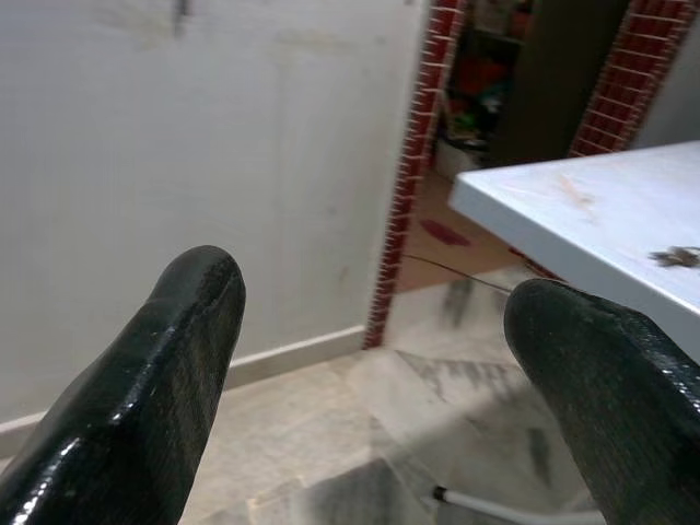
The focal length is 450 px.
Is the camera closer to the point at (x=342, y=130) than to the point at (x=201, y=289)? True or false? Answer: false
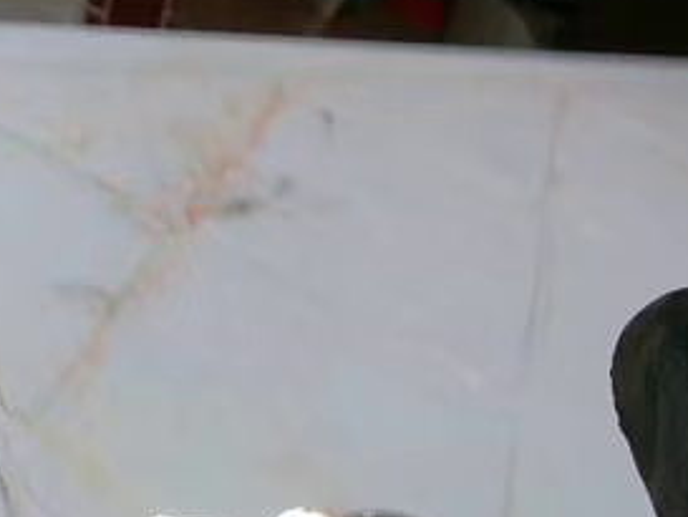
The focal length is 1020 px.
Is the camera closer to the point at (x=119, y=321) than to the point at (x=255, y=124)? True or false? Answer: true
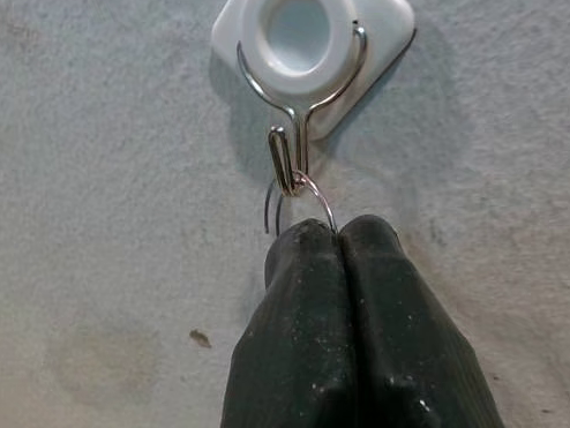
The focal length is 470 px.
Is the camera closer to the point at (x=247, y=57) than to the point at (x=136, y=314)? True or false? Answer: true
